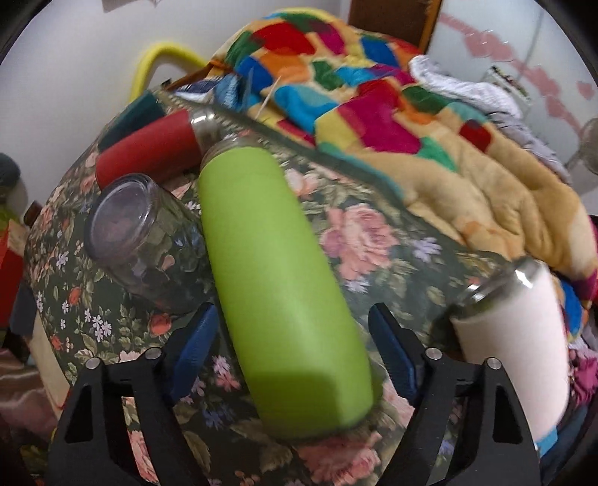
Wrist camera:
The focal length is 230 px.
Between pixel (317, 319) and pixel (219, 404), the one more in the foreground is pixel (317, 319).
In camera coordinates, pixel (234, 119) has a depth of 355 millimeters.
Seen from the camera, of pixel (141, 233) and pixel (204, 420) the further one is pixel (204, 420).
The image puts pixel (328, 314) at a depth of 96 millimeters.
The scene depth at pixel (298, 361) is 85 millimeters.
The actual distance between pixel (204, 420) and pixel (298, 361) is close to 108 millimeters.
